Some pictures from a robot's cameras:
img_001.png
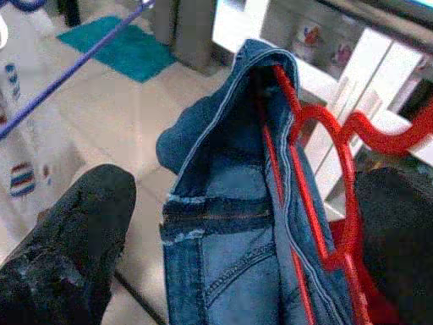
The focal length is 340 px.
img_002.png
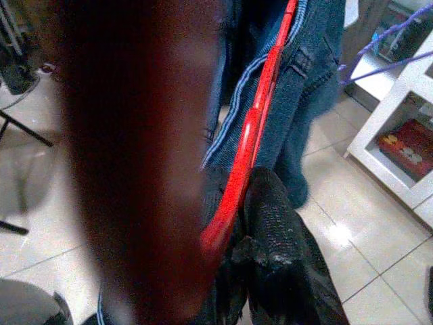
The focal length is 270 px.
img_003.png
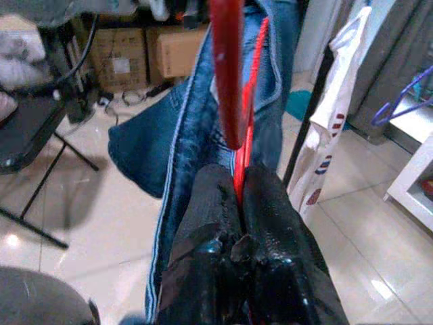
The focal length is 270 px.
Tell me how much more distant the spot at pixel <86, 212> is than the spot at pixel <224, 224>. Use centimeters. 101.3 cm
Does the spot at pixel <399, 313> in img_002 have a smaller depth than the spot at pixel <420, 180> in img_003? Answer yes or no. Yes
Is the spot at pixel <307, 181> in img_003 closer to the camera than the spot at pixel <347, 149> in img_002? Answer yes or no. Yes
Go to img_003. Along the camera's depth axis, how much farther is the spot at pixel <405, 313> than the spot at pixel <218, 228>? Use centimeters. 80.8 cm
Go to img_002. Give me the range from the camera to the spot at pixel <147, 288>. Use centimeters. 6.6 cm
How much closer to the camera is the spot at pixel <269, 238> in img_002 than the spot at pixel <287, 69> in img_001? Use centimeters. 12.9 cm
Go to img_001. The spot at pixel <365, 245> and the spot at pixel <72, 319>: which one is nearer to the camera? The spot at pixel <72, 319>
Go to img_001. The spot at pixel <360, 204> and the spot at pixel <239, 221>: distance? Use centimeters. 13.6 cm
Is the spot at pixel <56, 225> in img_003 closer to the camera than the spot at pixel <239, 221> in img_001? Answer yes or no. No
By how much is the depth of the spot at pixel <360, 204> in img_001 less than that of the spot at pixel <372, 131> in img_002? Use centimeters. 101.8 cm
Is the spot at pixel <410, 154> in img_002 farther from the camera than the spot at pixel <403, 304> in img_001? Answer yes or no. Yes
